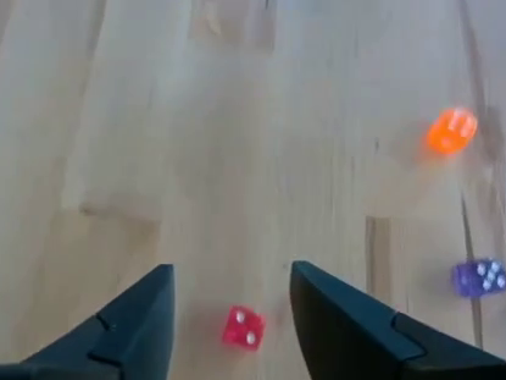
Carrying the small purple die @ (479, 275) to the small red die @ (244, 330) means a horizontal move to the left in the frame.
In the frame, the small red die @ (244, 330) relative to the orange die @ (452, 130) is on the left.
For the orange die @ (452, 130) versus the small purple die @ (479, 275) in the camera frame, the vertical direction is up.
The way the small red die @ (244, 330) must go, vertically in the frame, to land at the orange die @ (452, 130) is up.
